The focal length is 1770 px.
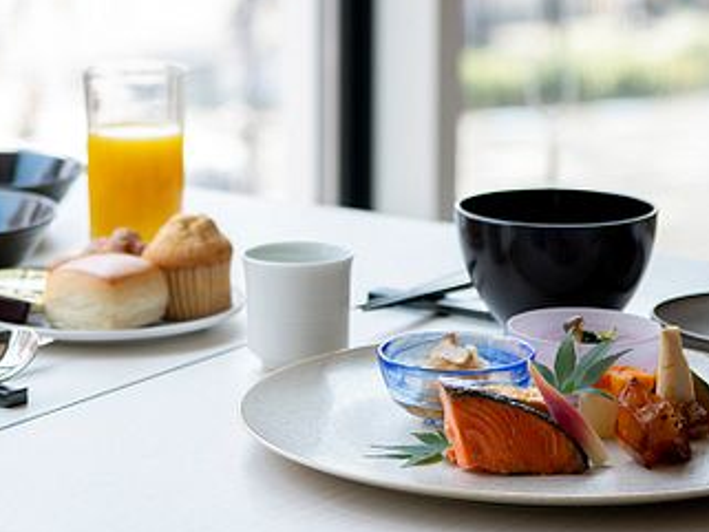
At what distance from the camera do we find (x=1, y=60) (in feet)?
10.7

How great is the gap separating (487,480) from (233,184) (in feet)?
6.72

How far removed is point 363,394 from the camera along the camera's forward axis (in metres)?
1.12

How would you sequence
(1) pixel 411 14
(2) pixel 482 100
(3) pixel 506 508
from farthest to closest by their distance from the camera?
(2) pixel 482 100 > (1) pixel 411 14 > (3) pixel 506 508

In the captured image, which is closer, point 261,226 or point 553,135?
point 261,226

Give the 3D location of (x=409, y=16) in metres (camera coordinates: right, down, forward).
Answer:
(0.08, -0.37, 2.61)

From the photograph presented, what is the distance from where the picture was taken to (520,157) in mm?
3204

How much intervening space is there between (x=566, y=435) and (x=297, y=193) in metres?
1.78

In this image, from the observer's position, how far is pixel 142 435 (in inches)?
41.9

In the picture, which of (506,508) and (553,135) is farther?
(553,135)

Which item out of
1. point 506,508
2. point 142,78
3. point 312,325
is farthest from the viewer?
point 142,78

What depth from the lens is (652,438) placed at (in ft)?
3.25

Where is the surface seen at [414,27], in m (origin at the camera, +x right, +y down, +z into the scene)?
(0.09, -0.35, 2.60)

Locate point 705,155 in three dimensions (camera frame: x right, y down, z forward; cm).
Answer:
(74, -23, 376)

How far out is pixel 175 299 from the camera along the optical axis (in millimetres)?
1298

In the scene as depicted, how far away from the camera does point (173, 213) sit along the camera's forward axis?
5.05 ft

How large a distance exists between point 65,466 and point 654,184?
2.80 m

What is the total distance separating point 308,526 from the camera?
0.93 m

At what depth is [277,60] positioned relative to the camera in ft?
8.99

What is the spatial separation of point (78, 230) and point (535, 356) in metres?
0.63

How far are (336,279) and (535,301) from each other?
0.47 ft

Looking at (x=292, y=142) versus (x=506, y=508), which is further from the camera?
(x=292, y=142)

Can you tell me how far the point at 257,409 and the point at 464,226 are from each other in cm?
25
